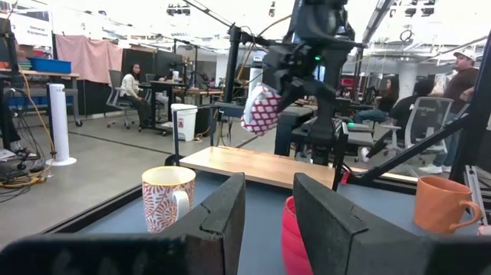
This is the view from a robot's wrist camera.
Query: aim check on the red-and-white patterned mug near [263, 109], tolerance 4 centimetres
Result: no
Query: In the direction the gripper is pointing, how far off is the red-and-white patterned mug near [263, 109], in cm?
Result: About 42.3 centimetres, forward only.
